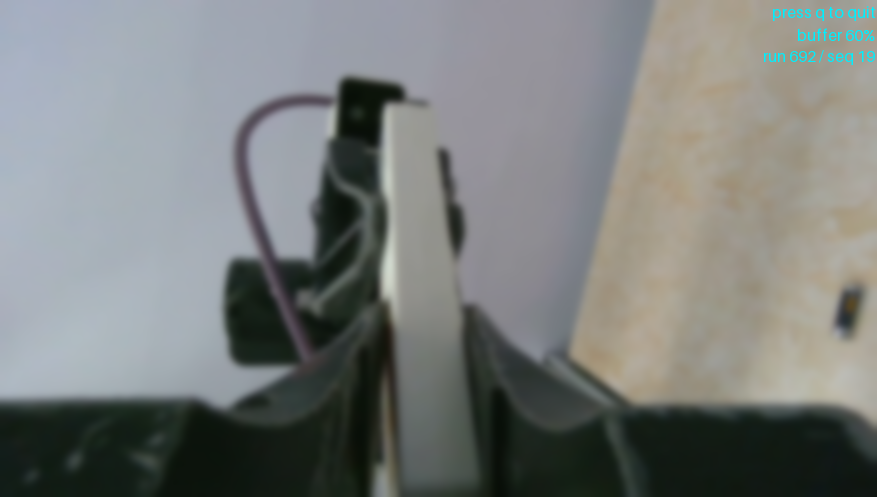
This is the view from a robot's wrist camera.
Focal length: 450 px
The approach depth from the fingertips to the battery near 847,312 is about 10.0 centimeters.
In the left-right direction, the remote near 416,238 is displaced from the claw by 0.3 centimeters to the left.
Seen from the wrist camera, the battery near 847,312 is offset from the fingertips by 31.5 centimeters to the right.
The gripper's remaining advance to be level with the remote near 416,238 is 1.1 centimeters.
